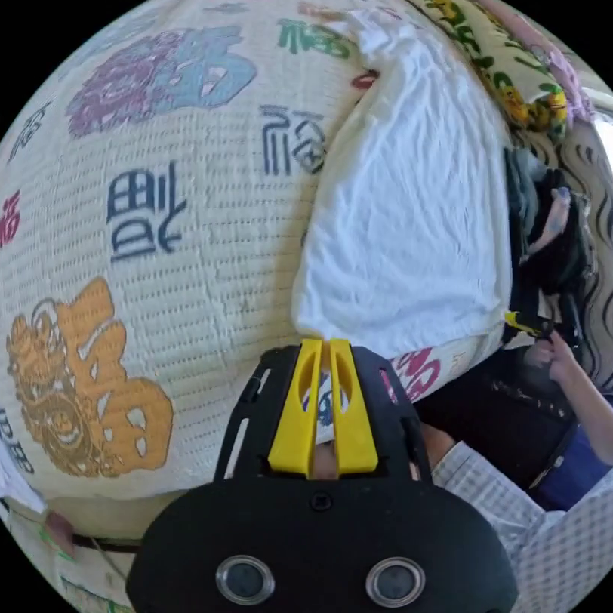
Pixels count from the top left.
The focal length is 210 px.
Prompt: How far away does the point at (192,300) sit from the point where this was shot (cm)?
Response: Depth: 12.9 centimeters.

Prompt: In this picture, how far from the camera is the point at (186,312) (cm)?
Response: Looks like 12.9 centimeters.

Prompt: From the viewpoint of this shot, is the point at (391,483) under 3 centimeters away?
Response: no

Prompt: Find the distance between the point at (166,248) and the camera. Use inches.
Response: About 4.6 inches from the camera.

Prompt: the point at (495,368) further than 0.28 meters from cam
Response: yes

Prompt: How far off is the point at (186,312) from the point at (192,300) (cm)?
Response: approx 0.9 centimeters

